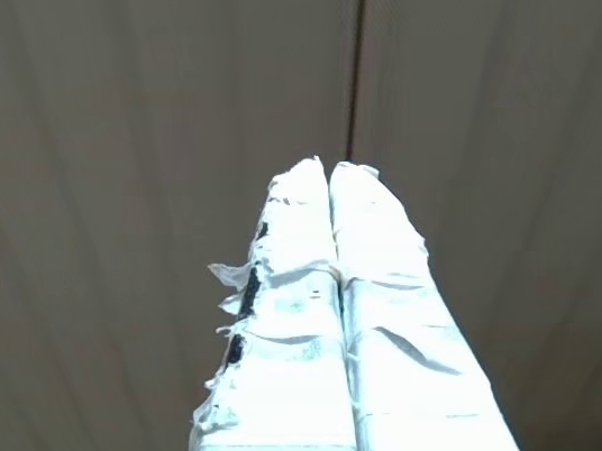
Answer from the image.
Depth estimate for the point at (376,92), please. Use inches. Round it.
13
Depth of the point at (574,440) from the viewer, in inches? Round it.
25
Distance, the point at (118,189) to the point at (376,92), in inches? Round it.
6
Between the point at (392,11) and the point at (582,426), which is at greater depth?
point at (582,426)
